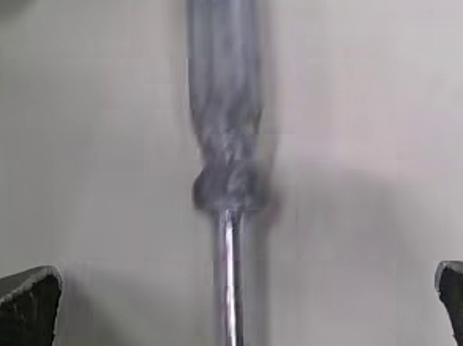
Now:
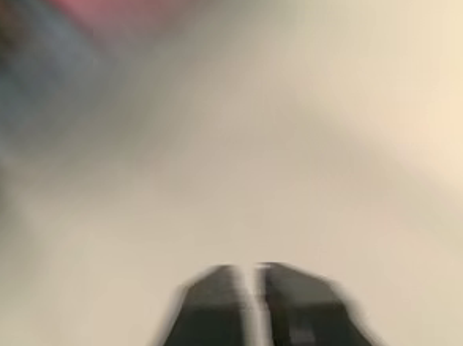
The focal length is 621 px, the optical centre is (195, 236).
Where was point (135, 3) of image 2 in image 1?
out of view
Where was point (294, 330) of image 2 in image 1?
on the gripper
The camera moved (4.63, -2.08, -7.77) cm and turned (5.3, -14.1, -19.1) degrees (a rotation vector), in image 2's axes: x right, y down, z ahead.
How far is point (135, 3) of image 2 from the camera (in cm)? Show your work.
Same point in image 1: out of view, so can't triangulate
Depth ≈ 20.3 cm
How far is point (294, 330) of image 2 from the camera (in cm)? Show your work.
Same point in image 1: it moves with the camera, so can't triangulate
Depth ≈ 7.4 cm
